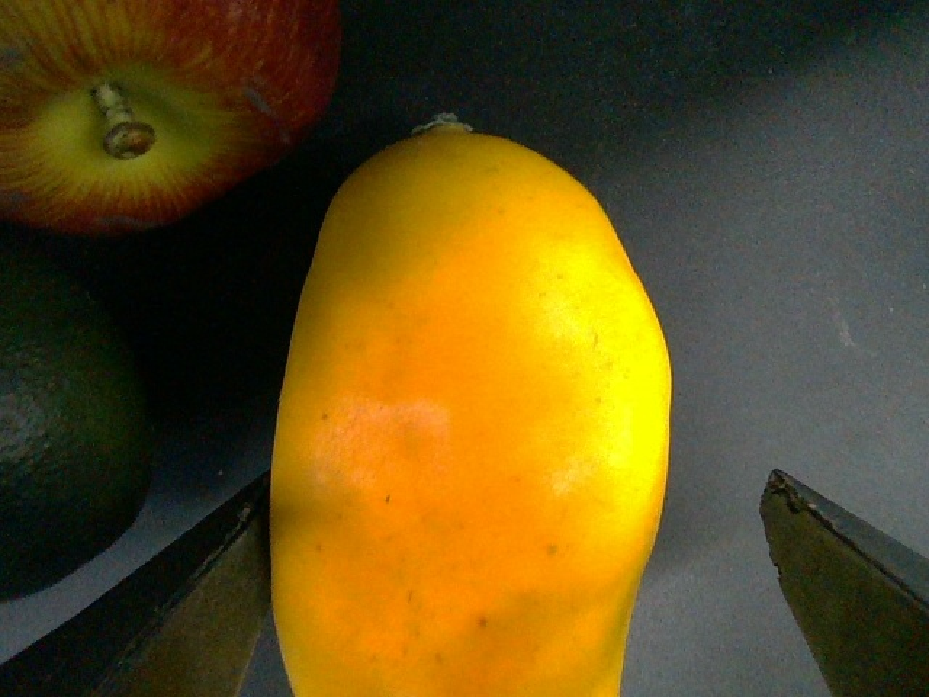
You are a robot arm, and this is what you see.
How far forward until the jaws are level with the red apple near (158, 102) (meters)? 0.012 m.
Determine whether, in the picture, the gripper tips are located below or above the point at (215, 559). Above.
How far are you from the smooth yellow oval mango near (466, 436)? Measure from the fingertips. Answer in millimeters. 30 mm.
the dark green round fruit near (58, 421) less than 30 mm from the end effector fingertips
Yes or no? No.
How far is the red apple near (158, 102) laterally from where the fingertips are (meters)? Left 0.051 m.
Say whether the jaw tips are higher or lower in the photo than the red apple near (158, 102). Lower.
